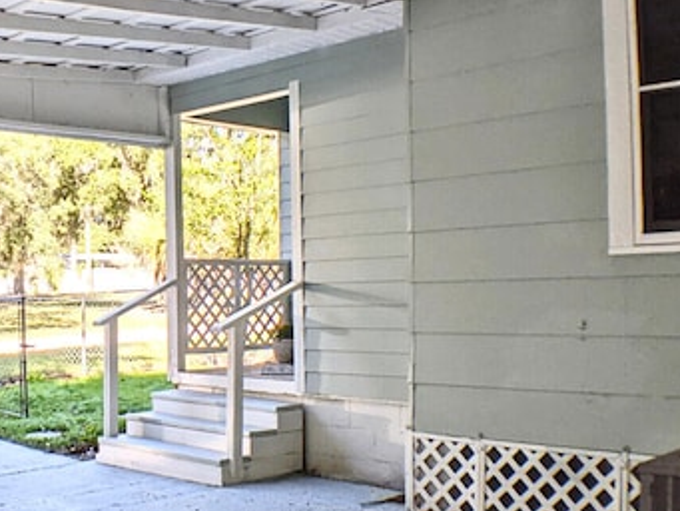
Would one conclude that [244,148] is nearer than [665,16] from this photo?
No

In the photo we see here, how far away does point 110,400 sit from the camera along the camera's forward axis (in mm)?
7106

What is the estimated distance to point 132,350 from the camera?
16.3m

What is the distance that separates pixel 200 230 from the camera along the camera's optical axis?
1573 cm

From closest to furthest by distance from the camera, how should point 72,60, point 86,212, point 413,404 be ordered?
point 413,404, point 72,60, point 86,212

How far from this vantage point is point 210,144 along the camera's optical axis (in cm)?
1622

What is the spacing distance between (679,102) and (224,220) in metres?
11.6

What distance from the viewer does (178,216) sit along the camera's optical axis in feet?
25.9

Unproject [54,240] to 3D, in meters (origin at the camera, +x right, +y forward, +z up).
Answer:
(-5.78, 18.85, 0.31)

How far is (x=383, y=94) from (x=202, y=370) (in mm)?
2838

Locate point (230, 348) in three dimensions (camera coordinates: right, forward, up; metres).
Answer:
(-0.74, 6.30, -0.62)

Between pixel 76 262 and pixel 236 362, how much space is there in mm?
14772

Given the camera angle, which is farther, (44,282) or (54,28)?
(44,282)

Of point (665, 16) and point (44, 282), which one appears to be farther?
point (44, 282)

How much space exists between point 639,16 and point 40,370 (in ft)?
36.3

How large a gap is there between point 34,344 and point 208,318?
8525 mm

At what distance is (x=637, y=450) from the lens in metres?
4.66

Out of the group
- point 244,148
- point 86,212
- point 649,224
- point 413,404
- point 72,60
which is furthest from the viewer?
point 86,212

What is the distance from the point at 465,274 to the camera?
17.3ft

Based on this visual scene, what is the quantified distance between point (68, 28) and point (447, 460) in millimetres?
3357

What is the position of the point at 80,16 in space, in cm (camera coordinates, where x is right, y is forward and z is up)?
(-154, 555, 141)

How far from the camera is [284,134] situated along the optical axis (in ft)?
28.7

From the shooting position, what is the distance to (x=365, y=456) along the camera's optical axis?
6.34m
